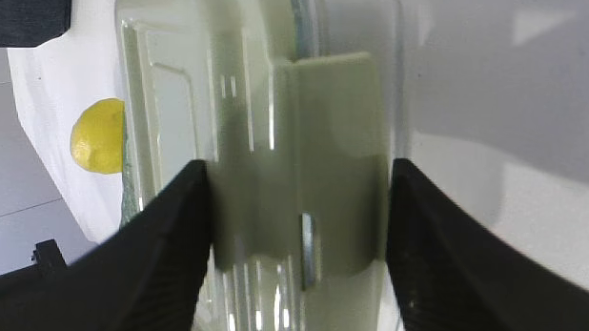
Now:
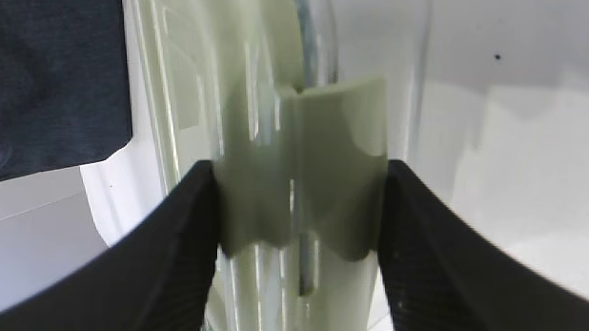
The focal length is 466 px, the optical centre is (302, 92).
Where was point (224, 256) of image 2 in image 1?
moved
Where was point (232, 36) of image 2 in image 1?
moved
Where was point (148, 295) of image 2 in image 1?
on the gripper
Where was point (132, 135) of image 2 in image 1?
[68, 26]
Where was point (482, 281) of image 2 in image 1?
on the gripper
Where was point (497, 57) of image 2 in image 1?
out of view
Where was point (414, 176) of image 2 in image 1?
on the gripper
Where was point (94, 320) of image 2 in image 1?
on the gripper
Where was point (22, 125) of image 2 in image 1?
out of view
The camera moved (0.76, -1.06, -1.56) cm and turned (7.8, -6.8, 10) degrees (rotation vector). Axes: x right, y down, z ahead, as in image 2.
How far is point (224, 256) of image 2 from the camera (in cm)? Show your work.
In image 1: it moved, so can't triangulate
Depth: about 11.4 cm
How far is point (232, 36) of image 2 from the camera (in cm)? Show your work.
In image 1: it moved, so can't triangulate
Depth: about 9.2 cm
